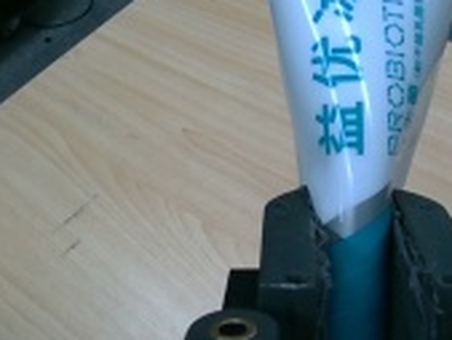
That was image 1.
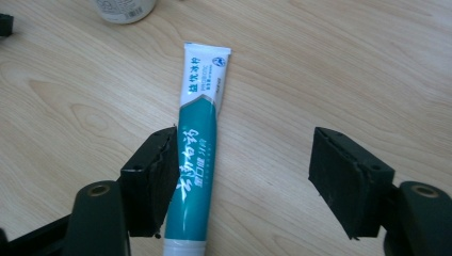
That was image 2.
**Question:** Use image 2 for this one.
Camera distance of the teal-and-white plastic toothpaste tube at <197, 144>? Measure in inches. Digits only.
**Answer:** 7.1

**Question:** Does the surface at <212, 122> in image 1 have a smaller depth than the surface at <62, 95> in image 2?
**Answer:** nope

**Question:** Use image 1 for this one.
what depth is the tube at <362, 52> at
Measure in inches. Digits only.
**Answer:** 3.3

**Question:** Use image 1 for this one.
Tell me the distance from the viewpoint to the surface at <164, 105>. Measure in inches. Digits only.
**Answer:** 18.5

